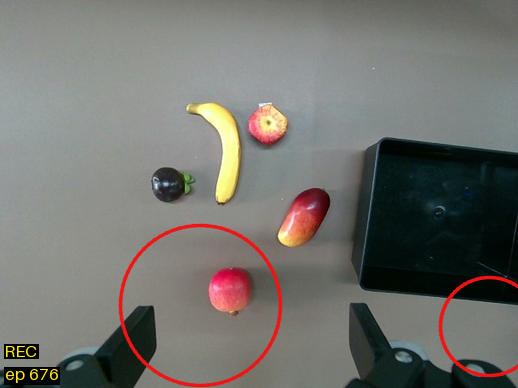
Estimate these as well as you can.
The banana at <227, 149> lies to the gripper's left.
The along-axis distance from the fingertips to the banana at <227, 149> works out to 17.1 in.
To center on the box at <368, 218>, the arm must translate right.
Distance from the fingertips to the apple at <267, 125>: 17.1 in.
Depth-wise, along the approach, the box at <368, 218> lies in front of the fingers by 14.1 in.
